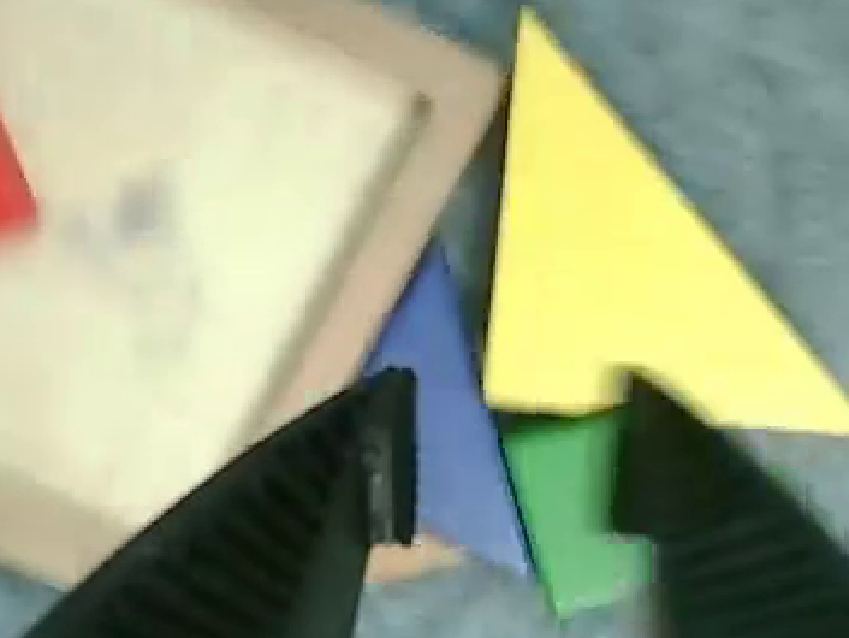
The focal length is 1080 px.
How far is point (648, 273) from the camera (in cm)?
18.5
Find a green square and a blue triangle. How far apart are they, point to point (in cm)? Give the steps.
Green square: at (590, 569), depth ~ 19.9 cm
Blue triangle: at (467, 509), depth ~ 19.7 cm
Offset across the image ~ 2.5 cm
Depth offset = 19.9 - 19.7 = 0.2 cm
Straight-line distance = sqrt(offset across the image**2 + depth offset**2) = sqrt(2.5**2 + 0.2**2) = 2.5 cm
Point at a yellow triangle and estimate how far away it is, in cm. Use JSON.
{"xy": [612, 280], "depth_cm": 18.5}
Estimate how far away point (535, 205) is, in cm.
18.3
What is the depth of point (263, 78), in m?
0.192
